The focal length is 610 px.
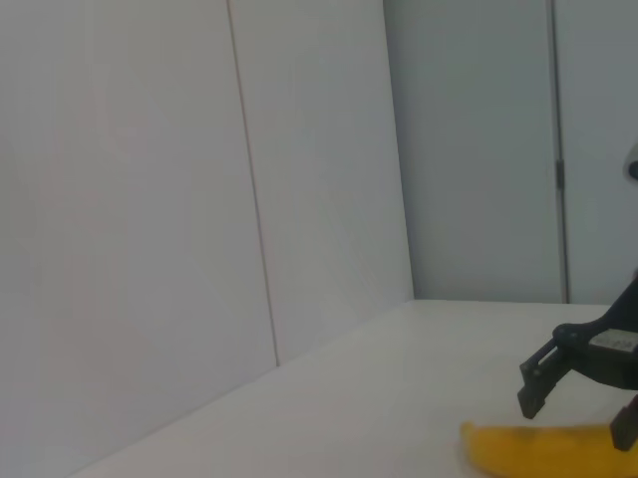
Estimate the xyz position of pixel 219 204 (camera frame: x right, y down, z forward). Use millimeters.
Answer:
(-102, -41, 672)

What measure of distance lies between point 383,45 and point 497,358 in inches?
20.42

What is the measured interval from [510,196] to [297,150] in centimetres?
34.4

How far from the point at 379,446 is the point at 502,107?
0.570 meters

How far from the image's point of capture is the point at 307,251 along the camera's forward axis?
2.611ft

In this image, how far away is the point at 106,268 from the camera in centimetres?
55.9

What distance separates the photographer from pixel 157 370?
1.986ft

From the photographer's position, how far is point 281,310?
2.480 ft

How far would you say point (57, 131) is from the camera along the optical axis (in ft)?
1.715

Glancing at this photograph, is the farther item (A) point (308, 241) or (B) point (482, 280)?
(B) point (482, 280)

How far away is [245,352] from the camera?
706 mm

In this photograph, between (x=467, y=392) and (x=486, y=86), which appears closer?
(x=467, y=392)

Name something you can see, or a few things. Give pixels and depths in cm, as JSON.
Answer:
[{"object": "banana", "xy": [538, 450], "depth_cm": 44.1}]

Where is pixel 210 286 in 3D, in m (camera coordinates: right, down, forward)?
(-0.110, 0.048, 0.661)

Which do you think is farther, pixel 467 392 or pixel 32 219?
pixel 467 392

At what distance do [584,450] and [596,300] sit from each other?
0.490 meters

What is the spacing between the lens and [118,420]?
57.2cm

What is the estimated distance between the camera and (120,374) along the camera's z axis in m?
0.571
